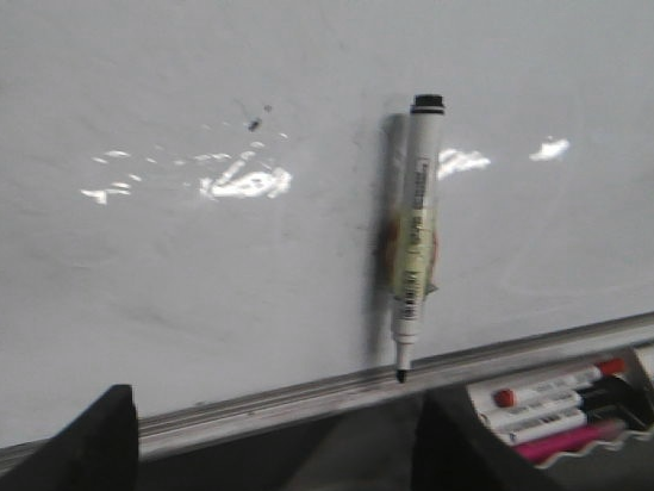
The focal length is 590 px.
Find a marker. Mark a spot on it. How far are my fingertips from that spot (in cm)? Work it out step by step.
Where the fingertips would meet: pixel (279, 429), depth: about 11.6 cm
Marker: pixel (415, 250), depth: about 27.4 cm
Forward = object depth - fingertip depth = 27.4 - 11.6 = 15.8 cm
Right of the fingertips: about 6.3 cm
Down from the fingertips: about -3.8 cm
Straight-line distance = sqrt(forward^2 + right^2 + down^2) = sqrt(15.8^2 + 6.3^2 + (-3.8)^2) = 17.4 cm
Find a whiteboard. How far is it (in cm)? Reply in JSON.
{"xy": [142, 205], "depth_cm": 24.2}
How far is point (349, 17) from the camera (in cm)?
26.2
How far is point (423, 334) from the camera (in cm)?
31.3
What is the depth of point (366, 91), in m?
0.27
